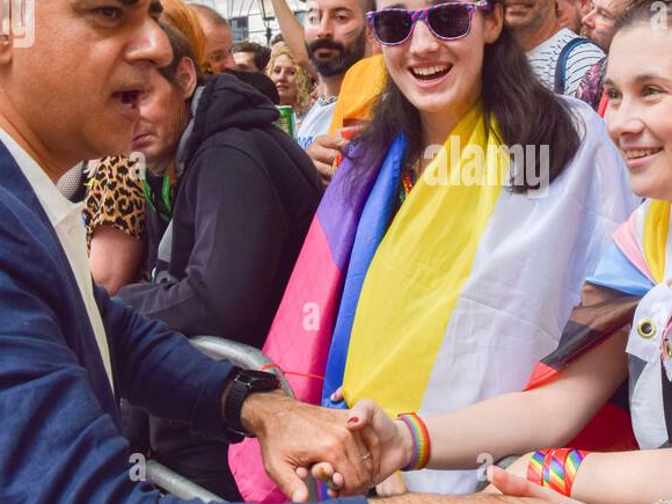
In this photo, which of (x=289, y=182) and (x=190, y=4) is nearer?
(x=289, y=182)

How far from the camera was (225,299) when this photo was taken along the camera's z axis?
3.52 m

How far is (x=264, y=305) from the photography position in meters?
3.67

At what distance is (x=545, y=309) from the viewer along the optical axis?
3.17 m

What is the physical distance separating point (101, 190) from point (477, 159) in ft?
4.88

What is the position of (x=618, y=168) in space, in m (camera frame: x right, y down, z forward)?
(0.74, -0.22, 3.26)

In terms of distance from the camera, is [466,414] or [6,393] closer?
[6,393]

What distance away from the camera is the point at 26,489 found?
6.12 ft

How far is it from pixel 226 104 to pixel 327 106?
5.20ft

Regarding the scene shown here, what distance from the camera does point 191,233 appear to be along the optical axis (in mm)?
3761

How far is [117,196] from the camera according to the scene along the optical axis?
14.1 feet

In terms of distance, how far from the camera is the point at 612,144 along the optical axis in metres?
3.30

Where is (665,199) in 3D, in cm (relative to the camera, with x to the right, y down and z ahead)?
(69, -11, 260)

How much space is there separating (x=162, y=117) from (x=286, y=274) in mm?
634

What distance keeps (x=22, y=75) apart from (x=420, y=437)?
1.15 m

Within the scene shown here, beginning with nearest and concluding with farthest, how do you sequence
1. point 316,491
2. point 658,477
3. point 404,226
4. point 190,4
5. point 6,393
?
point 6,393, point 658,477, point 316,491, point 404,226, point 190,4

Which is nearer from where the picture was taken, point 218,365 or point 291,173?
point 218,365

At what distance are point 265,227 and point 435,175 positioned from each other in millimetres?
530

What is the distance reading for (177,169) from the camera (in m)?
3.96

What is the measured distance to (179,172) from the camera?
394 centimetres

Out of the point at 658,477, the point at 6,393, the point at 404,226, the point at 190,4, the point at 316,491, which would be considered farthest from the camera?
the point at 190,4

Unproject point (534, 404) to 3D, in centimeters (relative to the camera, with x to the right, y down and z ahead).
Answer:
(44, 34, 279)

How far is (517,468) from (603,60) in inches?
81.1
